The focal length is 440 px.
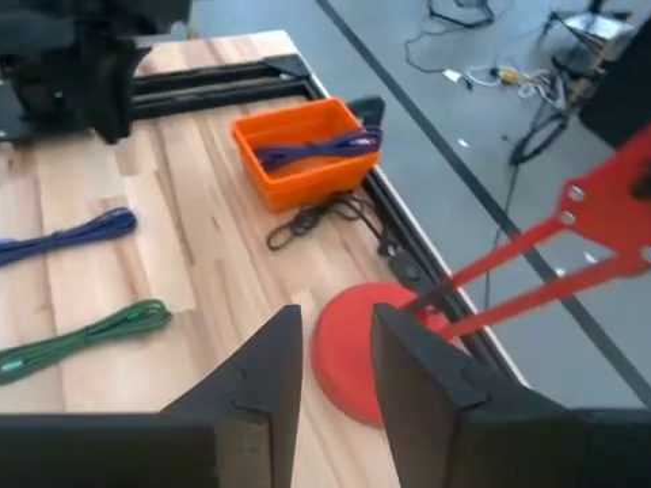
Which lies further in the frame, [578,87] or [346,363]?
[578,87]

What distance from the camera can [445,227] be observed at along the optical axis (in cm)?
175.0

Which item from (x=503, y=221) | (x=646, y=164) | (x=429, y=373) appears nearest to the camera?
(x=429, y=373)

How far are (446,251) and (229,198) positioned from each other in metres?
1.275

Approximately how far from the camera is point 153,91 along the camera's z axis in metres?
0.622

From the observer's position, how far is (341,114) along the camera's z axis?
1.905 feet

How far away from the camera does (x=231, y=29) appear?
235.7 cm

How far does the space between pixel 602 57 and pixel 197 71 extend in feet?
7.772

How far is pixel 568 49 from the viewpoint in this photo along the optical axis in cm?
272.9

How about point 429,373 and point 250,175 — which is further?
point 250,175

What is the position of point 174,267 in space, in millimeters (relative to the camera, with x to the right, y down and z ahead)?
(-165, 26, 470)

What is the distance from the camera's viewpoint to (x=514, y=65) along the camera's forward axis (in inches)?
101.98

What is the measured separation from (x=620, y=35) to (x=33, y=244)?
108.14 inches

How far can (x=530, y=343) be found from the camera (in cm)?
150.0

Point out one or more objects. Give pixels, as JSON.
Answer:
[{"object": "blue-purple cable", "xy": [315, 147]}, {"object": "dark cable", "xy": [322, 216]}]

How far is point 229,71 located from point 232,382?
0.677 m

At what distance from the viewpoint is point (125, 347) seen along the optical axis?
41.0cm

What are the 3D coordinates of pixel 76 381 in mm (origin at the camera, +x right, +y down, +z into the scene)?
(-226, 125, 383)
